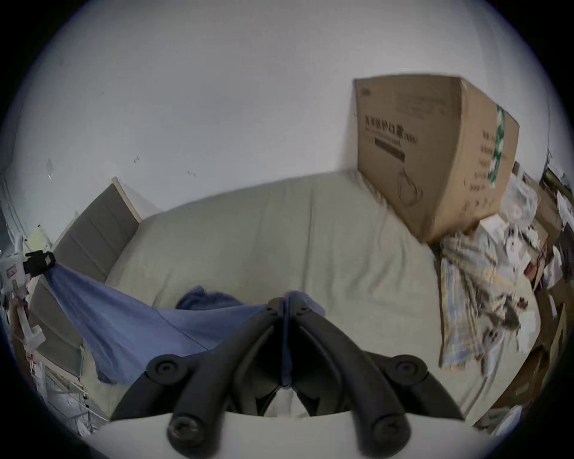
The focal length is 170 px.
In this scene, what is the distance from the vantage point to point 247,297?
42.3 centimetres

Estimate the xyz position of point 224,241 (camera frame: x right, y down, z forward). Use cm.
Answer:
(-23.4, 4.2, 60.5)

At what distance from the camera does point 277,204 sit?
722 millimetres

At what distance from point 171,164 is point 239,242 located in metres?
0.65

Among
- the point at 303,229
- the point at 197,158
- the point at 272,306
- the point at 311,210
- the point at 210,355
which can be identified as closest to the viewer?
the point at 210,355

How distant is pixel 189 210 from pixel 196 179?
0.591 feet

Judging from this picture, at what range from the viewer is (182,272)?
1.700 ft

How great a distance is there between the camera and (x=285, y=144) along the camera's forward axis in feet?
2.56

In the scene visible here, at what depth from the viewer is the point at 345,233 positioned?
535 mm

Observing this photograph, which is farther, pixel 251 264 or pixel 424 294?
pixel 251 264

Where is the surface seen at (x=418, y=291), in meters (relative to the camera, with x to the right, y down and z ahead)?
(0.345, 0.161, 0.338)

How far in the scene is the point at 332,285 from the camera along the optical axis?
0.41m

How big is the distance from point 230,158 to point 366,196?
0.69 m

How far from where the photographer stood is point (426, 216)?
407 mm

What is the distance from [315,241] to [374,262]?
0.629 ft

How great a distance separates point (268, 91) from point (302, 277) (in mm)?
775

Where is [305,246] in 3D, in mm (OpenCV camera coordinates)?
(59, 52, 522)

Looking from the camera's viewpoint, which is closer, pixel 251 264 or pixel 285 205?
pixel 251 264

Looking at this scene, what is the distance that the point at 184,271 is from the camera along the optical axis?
0.52 metres

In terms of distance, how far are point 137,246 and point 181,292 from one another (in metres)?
0.56

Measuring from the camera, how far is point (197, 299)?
426 millimetres

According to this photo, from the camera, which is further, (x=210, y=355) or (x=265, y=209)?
(x=265, y=209)

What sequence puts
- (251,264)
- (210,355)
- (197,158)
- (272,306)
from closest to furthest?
(210,355), (272,306), (251,264), (197,158)
